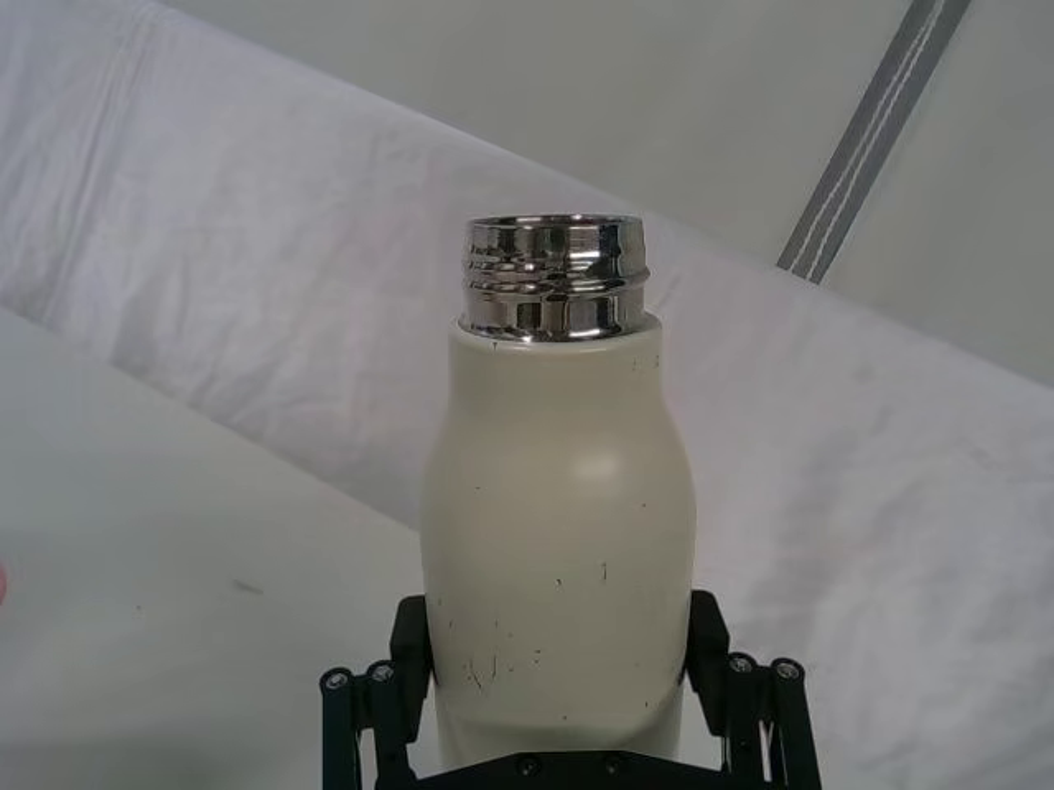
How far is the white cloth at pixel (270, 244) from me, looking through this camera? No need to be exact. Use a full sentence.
Along the camera's viewing axis, the white cloth at pixel (270, 244) is 59 centimeters out.
